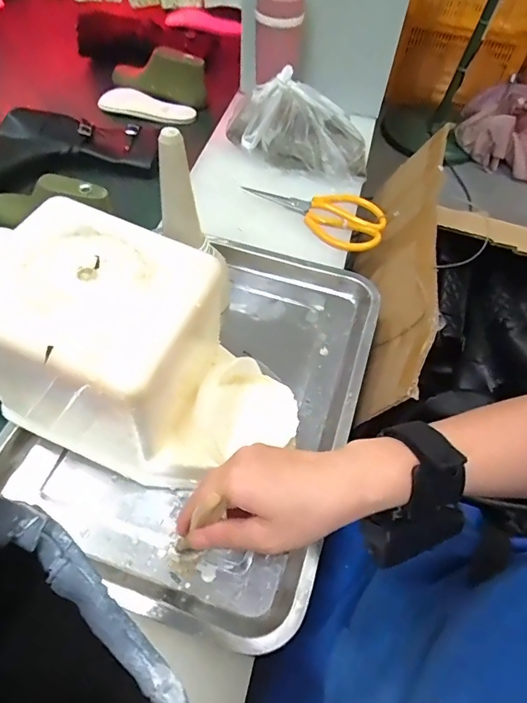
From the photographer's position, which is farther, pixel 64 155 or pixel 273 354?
pixel 64 155

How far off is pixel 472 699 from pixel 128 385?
0.774 ft

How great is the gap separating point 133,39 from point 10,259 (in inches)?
30.35

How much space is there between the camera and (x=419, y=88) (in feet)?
8.070

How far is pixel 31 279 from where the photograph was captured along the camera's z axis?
1.011 ft

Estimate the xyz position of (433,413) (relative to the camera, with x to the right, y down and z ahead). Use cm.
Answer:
(25.1, 9.1, 69.3)

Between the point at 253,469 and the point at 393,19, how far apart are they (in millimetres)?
725

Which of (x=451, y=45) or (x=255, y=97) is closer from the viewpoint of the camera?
(x=255, y=97)

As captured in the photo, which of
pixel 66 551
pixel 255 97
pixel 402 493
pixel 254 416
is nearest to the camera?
pixel 66 551

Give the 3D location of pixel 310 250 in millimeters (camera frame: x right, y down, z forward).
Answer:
(60, -129, 601)

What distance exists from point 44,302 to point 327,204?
0.429m

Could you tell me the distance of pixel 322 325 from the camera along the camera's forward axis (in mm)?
518

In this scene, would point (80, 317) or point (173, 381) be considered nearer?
point (80, 317)

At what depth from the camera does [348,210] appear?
62.6cm

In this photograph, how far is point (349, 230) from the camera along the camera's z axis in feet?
1.976

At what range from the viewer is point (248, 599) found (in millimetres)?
368

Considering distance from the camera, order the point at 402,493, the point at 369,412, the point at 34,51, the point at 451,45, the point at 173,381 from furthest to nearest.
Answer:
the point at 451,45 > the point at 34,51 > the point at 369,412 > the point at 173,381 > the point at 402,493

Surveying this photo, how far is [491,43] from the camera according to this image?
7.195ft

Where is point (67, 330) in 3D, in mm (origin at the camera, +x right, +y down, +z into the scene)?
(-123, -13, 293)

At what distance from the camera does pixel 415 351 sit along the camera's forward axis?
47.9 centimetres

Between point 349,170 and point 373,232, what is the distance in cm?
11.1

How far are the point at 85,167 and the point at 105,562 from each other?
56.7cm

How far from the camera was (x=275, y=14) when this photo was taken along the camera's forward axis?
2.070 ft
